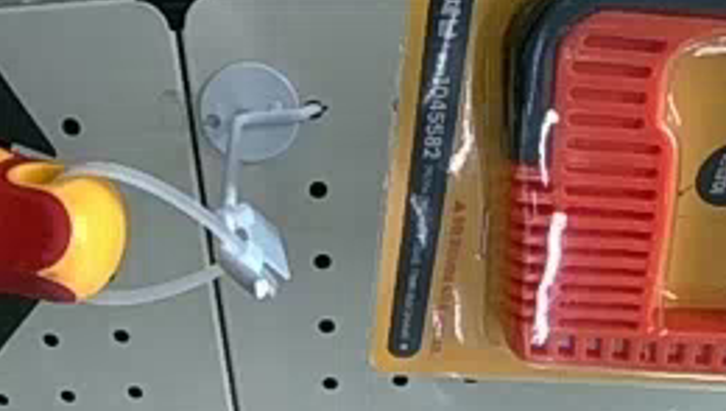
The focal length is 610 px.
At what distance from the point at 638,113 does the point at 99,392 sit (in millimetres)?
227

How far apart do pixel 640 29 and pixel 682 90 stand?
2.2 cm

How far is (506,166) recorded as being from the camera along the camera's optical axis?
0.126 meters

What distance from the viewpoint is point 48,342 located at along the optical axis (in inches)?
9.14

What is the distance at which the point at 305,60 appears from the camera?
0.197 meters

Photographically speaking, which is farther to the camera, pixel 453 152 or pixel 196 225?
pixel 196 225

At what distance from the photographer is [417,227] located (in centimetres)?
13.4

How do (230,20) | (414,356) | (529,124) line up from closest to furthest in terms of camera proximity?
(529,124) < (414,356) < (230,20)

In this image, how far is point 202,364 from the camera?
0.798ft

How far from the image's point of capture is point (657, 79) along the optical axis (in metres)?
0.115

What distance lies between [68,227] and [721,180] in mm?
135

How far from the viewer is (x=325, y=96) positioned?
0.203m

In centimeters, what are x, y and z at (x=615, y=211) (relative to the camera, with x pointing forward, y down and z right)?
(12.7, 0.1, 5.0)

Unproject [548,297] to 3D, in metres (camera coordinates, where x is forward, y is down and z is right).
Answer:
(0.133, 0.020, 0.039)

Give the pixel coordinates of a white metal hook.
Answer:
[233,160]

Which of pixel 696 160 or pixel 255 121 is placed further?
pixel 255 121

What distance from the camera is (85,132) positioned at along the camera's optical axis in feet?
0.653

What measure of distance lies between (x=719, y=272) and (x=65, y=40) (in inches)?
7.63
